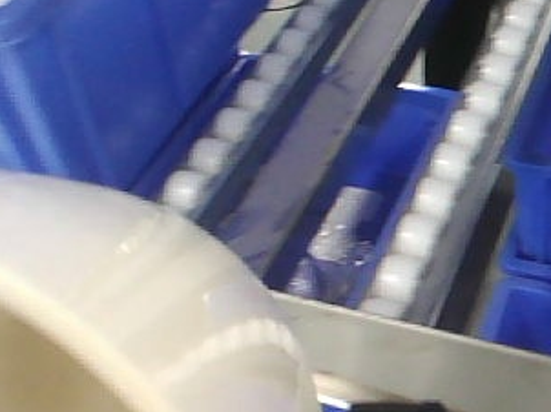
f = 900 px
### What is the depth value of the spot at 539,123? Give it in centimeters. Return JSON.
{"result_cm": 104.3}

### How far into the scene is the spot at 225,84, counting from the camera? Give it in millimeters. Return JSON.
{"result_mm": 768}

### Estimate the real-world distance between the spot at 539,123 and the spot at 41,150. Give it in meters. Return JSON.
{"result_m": 0.645}

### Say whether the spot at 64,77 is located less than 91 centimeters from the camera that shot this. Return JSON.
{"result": true}

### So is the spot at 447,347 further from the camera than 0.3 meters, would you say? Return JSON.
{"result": true}

